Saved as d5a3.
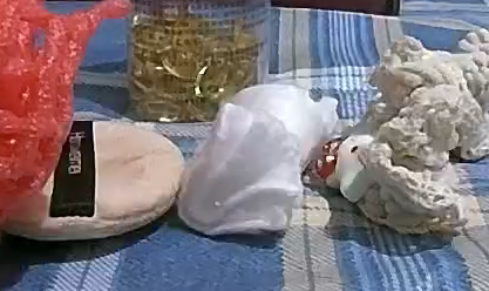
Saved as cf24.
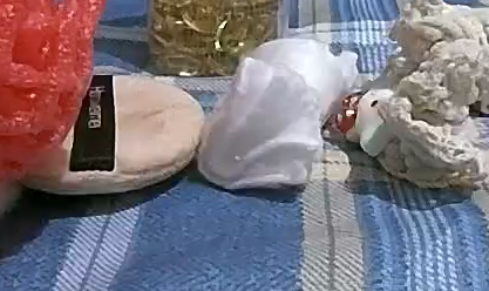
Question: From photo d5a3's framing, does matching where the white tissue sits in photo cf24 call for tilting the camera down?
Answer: yes

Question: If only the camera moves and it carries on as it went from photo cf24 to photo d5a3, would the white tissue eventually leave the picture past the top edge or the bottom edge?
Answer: the bottom edge

